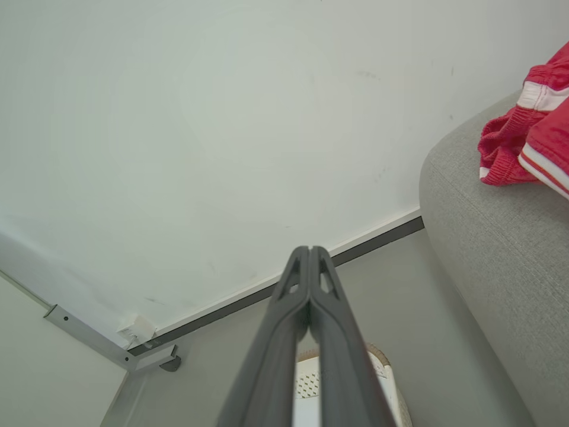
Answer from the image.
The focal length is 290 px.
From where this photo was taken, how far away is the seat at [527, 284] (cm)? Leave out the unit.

21.4

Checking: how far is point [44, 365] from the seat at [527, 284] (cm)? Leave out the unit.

105.2

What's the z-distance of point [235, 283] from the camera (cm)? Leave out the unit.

93.4

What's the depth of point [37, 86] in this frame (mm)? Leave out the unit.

680

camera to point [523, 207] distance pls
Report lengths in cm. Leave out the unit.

24.2

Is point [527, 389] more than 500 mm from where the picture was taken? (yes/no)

No

